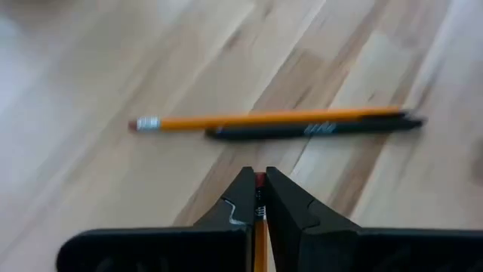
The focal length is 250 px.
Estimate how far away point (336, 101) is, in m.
0.169
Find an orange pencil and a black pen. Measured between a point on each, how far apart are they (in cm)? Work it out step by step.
Orange pencil: pixel (319, 115), depth ~ 16.0 cm
Black pen: pixel (378, 125), depth ~ 15.9 cm
Offset across the image ~ 3.9 cm
Depth offset = 16.0 - 15.9 = 0.1 cm
Distance = sqrt(offset across the image**2 + depth offset**2) = sqrt(3.9**2 + 0.1**2) = 3.9 cm
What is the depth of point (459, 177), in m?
0.158
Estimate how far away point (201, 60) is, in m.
0.173
